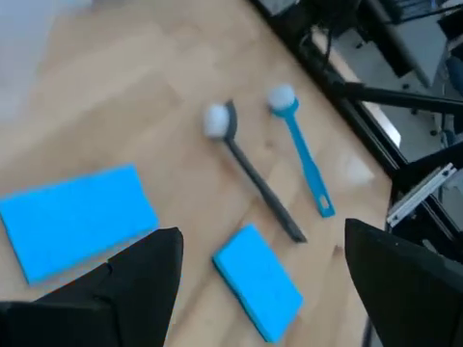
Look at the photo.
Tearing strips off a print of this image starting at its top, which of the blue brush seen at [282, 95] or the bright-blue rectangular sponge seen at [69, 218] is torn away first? The blue brush
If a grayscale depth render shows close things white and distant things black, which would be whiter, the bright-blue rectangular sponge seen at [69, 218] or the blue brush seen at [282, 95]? The bright-blue rectangular sponge
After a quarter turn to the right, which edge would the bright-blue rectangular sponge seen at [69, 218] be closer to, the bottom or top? Top
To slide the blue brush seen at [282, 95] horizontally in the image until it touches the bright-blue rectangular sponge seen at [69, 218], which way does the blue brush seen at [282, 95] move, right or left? Left
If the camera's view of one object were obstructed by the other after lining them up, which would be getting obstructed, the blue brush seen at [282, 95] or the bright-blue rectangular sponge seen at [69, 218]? The blue brush
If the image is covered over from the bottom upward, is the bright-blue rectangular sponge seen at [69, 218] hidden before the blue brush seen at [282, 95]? Yes
